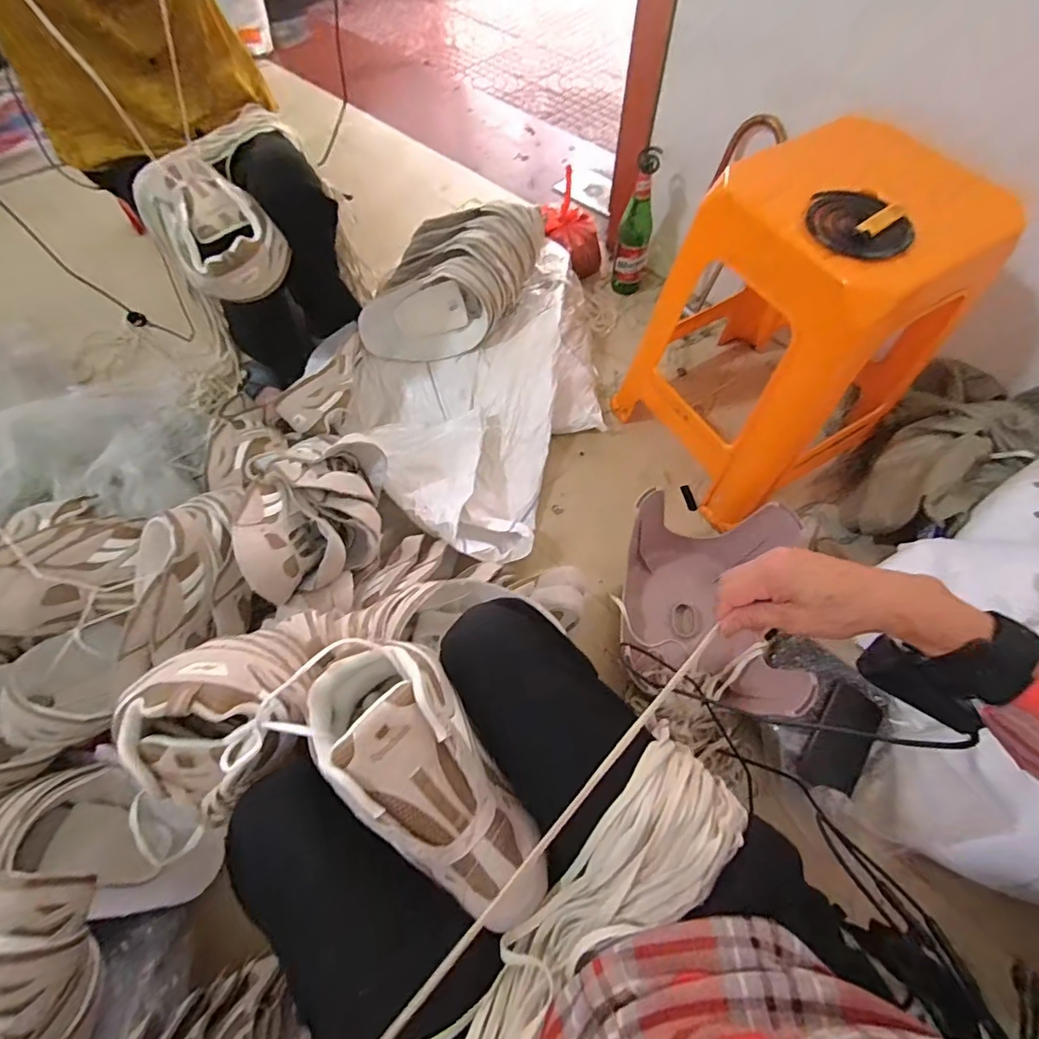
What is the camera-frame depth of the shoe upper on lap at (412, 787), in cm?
41.4
